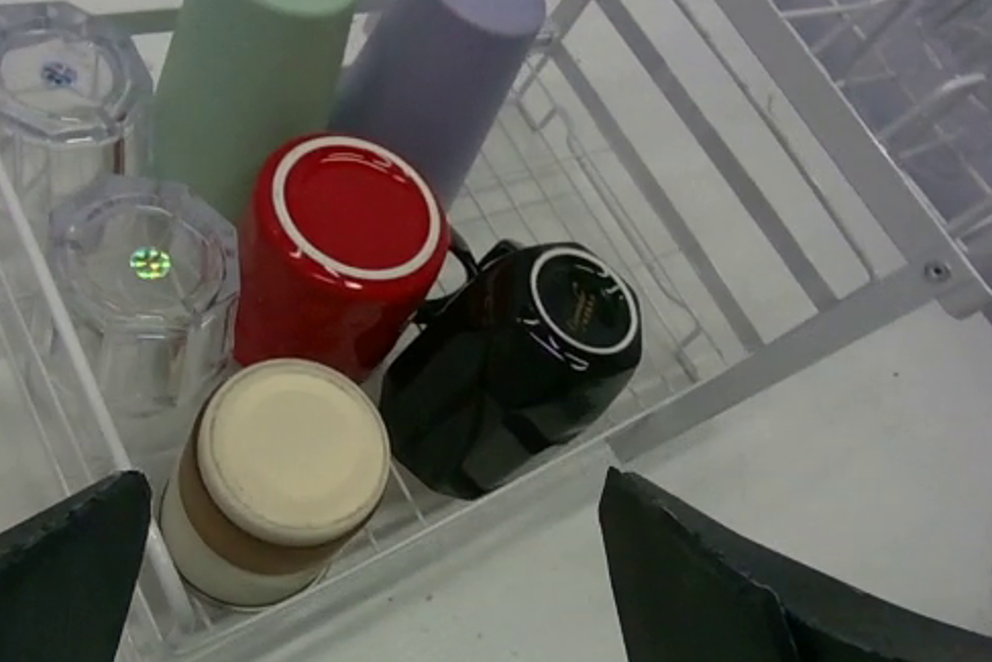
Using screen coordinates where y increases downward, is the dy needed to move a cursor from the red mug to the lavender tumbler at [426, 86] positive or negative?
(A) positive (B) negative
(B)
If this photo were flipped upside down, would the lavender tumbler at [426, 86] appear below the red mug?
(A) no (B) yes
(B)
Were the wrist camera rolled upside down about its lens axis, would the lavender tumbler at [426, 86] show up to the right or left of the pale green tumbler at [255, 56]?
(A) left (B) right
(A)
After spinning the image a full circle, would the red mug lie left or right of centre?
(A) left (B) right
(A)
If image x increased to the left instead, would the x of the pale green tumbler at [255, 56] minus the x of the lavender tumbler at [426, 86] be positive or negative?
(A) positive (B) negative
(A)
